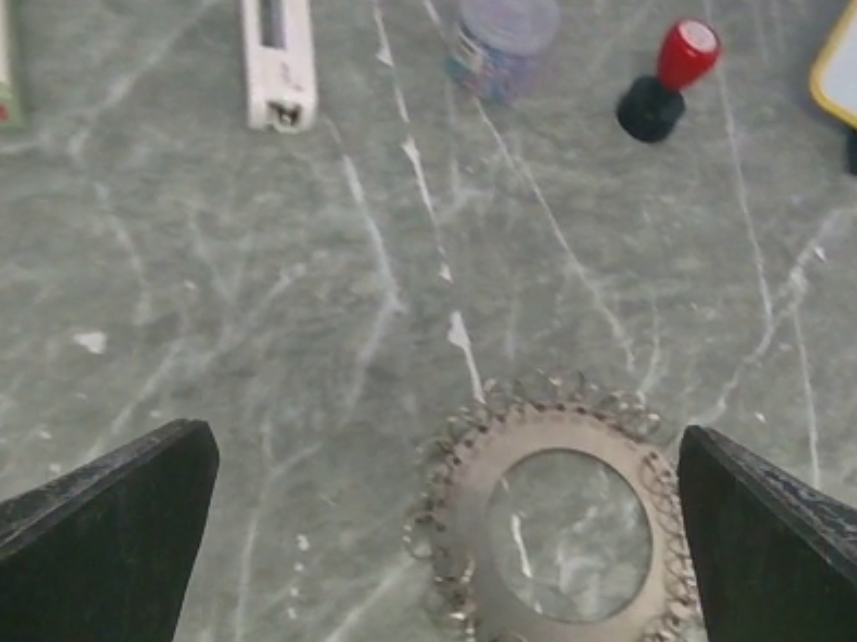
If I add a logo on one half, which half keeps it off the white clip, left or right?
Right

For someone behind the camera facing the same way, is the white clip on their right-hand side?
No

